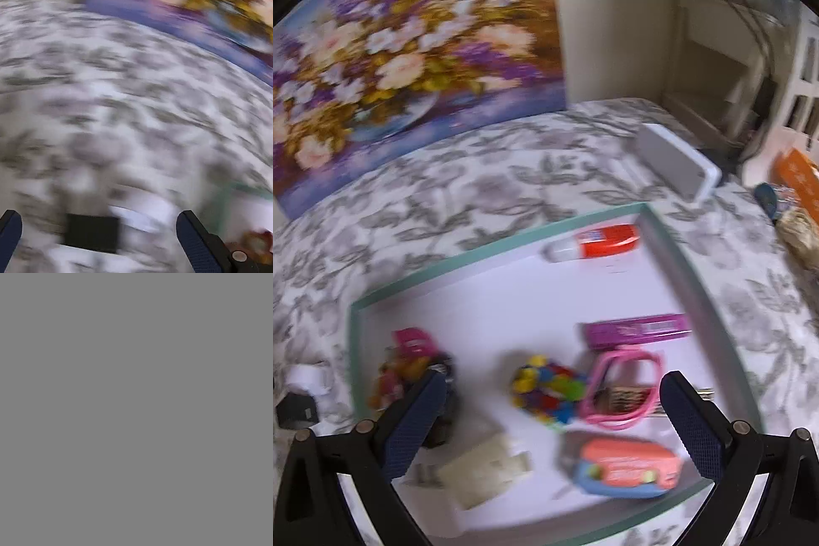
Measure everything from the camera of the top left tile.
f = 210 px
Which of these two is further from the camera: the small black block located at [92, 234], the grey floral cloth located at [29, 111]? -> The grey floral cloth
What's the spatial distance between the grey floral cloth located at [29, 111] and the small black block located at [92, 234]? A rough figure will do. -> 16 cm
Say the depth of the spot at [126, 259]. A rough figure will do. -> 18 cm
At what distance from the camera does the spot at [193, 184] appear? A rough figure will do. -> 23 cm
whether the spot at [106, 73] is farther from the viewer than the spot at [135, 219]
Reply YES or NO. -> YES
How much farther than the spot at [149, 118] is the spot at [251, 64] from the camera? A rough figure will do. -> 12 cm
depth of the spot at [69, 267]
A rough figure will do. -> 16 cm
